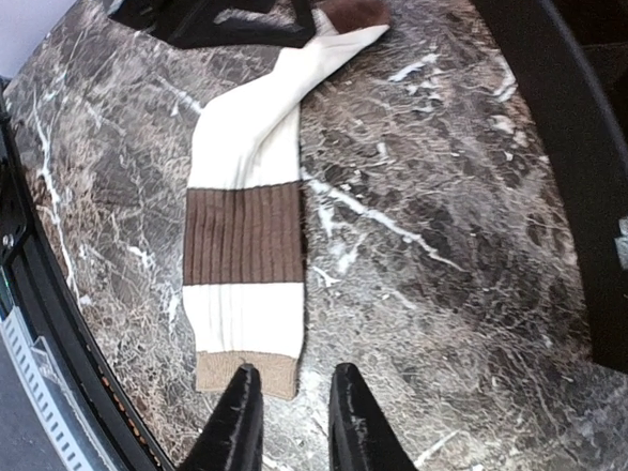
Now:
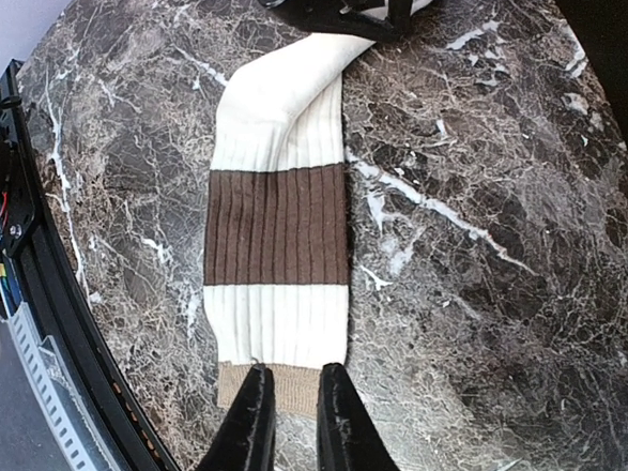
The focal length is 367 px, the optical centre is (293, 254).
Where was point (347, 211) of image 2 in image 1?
[301, 221]
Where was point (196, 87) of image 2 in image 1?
[174, 113]
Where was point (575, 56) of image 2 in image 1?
[504, 82]
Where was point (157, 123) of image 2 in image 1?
[140, 145]
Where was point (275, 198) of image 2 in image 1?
[242, 211]
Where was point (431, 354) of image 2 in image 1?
[375, 339]
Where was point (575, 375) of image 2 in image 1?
[502, 355]
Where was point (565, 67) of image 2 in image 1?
[494, 93]
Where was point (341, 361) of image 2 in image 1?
[299, 346]
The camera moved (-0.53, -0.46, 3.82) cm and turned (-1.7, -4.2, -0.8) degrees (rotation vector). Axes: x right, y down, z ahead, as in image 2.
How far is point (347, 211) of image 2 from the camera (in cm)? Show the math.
Same point in image 1: (301, 221)
Lens distortion: small
Corrected for the turn = (301, 221) rotated by (1.7, 4.2, 0.8) degrees = (329, 210)
Parallax in x = 329 - 347 = -18 px
Pixels from centre = 329 - 293 = 36 px
Depth = (focal length * move right - pixels from centre * move ahead) / parallax = (367 * (-0.53) - 36 * 3.82) / (-18) = (-194.51 - 137.52) / (-18) = -332.03 / (-18) = 18.4 cm
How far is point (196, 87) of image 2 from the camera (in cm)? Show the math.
Same point in image 1: (174, 113)
Lens distortion: too large to triangulate
Depth ~ 23.2 cm
